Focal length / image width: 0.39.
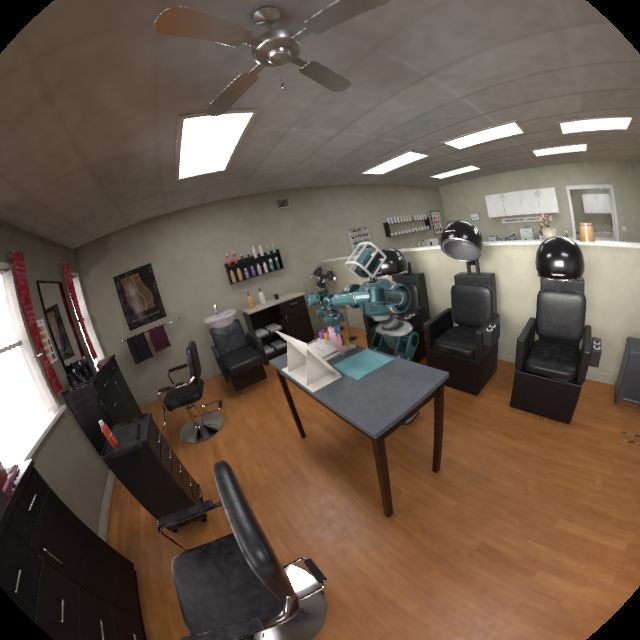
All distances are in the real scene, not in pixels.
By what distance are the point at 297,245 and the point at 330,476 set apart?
12.163 feet

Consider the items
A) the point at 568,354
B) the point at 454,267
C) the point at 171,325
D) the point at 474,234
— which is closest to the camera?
the point at 568,354

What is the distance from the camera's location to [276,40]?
50.4 cm

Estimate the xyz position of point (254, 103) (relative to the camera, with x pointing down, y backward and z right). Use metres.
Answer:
(-1.577, -1.303, -0.477)

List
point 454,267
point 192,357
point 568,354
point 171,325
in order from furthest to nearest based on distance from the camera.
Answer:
point 171,325
point 454,267
point 192,357
point 568,354

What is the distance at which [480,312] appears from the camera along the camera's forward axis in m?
2.027

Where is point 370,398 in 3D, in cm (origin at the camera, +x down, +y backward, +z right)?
(36.0, -109.8, 23.2)

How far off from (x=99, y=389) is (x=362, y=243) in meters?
2.630

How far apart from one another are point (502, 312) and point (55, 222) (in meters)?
4.757

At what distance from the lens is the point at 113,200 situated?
1.832 metres

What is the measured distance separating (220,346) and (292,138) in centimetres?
275.2

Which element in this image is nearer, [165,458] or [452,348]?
[165,458]

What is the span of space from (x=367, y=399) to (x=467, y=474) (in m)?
0.961

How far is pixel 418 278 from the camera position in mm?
2678

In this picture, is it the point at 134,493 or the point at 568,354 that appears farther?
the point at 568,354

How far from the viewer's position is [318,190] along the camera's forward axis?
4.368m

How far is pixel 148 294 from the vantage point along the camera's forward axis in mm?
3103

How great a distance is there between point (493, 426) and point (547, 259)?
1.269 m

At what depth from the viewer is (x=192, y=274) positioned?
344.6 centimetres

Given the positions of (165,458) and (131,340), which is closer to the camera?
(165,458)

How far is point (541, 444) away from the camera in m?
1.100

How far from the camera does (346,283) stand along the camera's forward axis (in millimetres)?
4181

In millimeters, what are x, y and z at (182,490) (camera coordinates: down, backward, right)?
(1056, -1137, -851)
